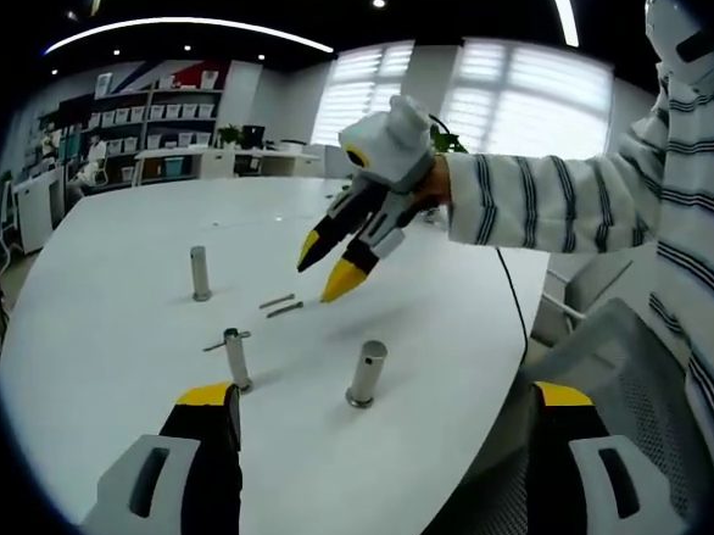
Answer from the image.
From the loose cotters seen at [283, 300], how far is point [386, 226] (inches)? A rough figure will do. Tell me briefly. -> Measured point to point, the loose cotters seen at [283, 300] and point [386, 226] are 7 in apart.
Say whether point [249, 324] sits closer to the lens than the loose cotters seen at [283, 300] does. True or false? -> True
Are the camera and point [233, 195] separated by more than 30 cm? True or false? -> True
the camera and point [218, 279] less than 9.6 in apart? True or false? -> False
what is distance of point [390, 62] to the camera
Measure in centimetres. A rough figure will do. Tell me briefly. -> Along the camera's viewing axis, point [390, 62] is 271 cm out.
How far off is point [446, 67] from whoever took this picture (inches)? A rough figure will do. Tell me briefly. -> Point [446, 67] appears at a camera distance of 84 in.
